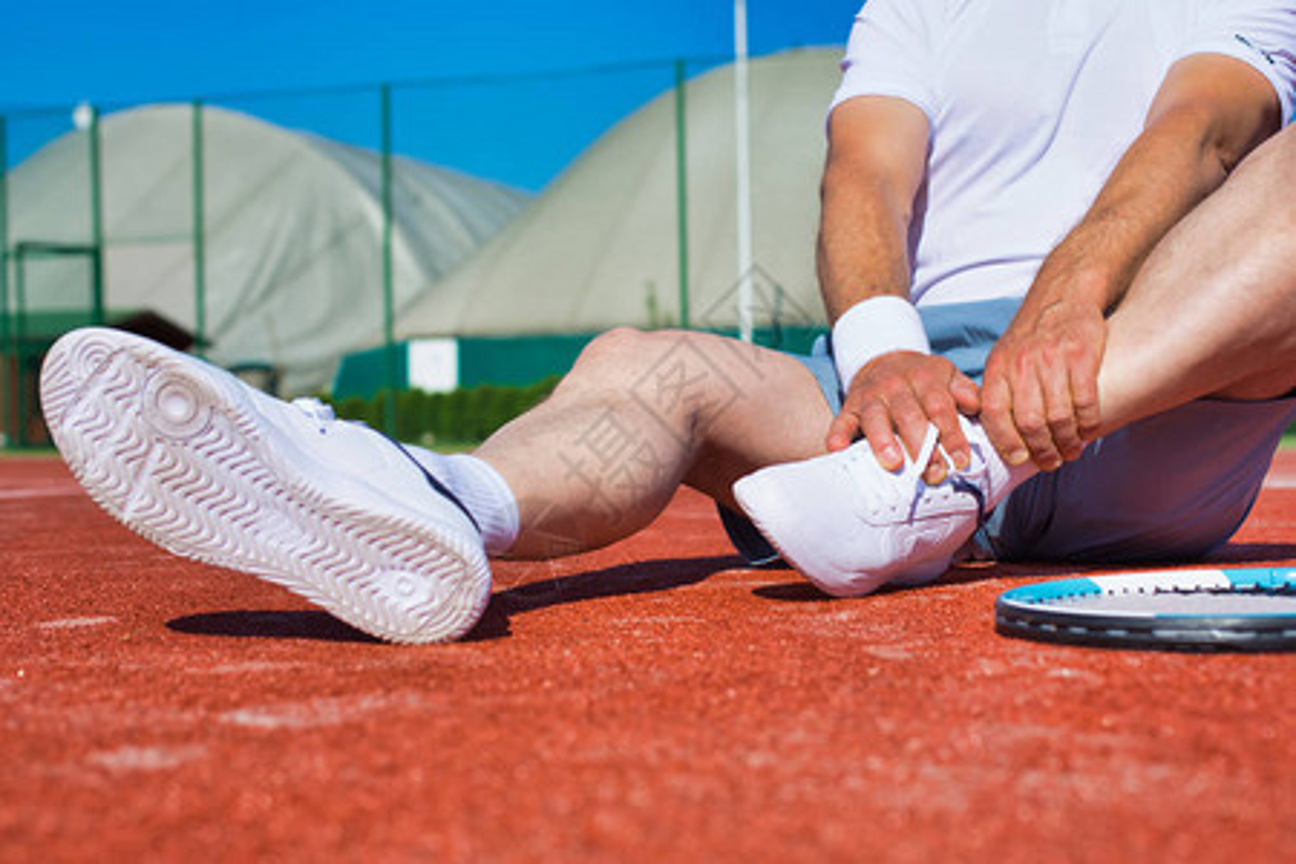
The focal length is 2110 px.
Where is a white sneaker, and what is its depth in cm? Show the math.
Location: (266, 485)
Edges: (41, 375), (485, 600)
Size in pixels = √((485 − 41)² + (600 − 375)²) = 498 px
Real size ≈ 32.0 cm
Depth = focal length × real size ÷ size in pixels = 2110 × 32.0 ÷ 498 = 135.6 cm
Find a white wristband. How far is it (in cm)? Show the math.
Location: (876, 335)
Edges: (833, 355), (917, 312)
Size in pixels = √((917 − 833)² + (355 − 312)²) = 94 px
Real size ≈ 7.0 cm
Depth = focal length × real size ÷ size in pixels = 2110 × 7.0 ÷ 94 = 157.1 cm
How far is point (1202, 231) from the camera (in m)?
1.451
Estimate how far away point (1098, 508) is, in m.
1.728
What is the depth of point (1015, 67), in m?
1.808
